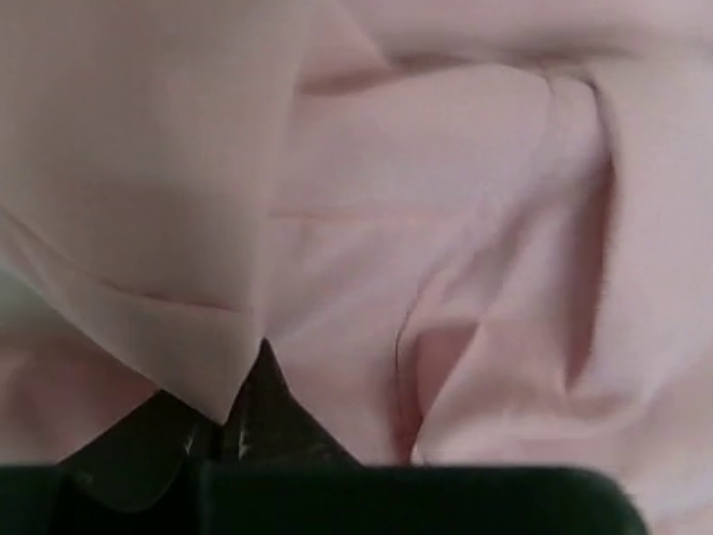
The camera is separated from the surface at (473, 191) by 15 cm.
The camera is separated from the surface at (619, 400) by 18 cm.
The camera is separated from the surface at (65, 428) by 14 cm.
